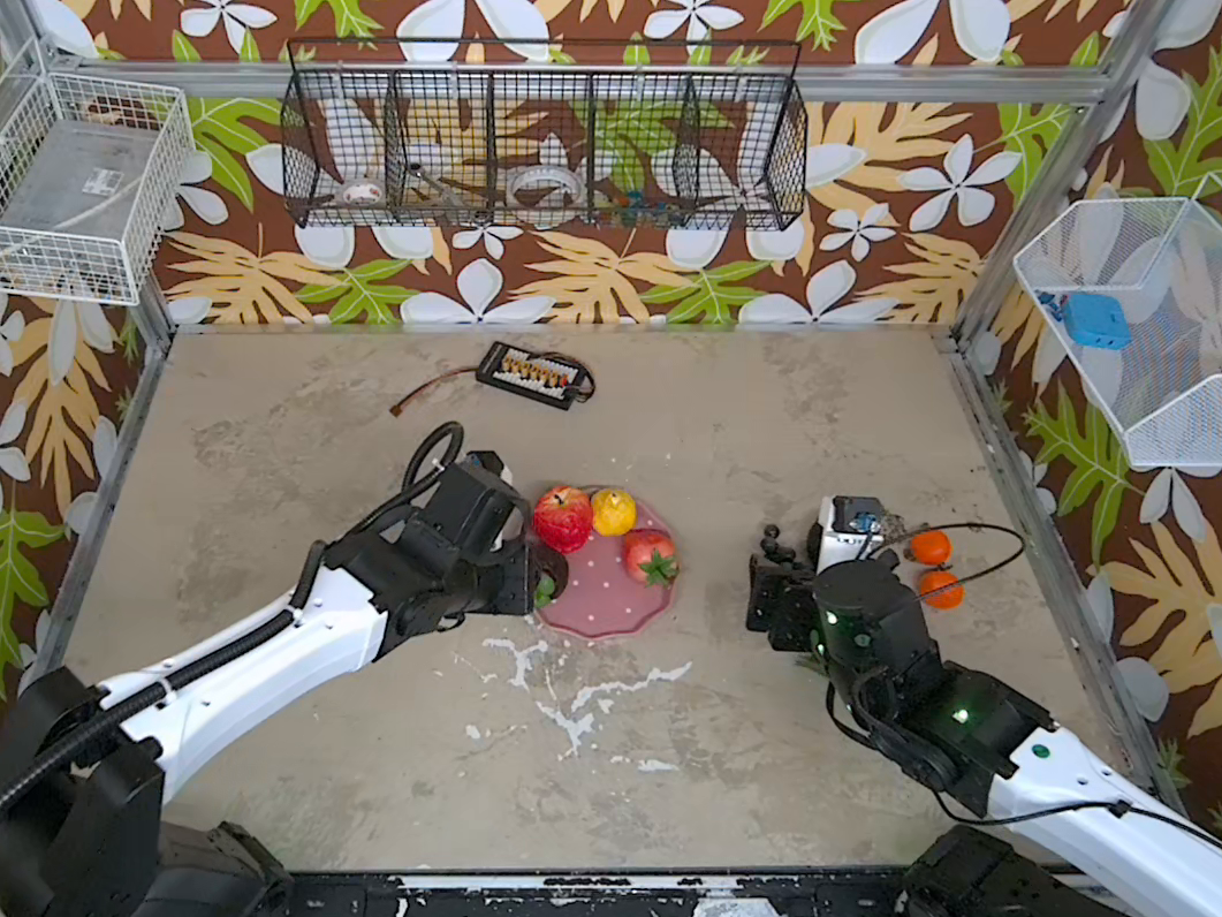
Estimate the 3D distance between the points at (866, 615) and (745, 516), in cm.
45.0
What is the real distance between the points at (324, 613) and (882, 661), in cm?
39.2
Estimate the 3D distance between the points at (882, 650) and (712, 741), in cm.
32.9
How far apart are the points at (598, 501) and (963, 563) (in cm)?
43.7
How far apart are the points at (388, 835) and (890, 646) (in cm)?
51.0
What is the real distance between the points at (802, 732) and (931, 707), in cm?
31.0
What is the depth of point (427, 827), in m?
0.81
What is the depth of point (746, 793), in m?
0.84
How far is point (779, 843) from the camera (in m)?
0.81
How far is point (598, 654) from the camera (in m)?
0.92
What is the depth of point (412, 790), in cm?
83.6
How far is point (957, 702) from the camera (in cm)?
58.0
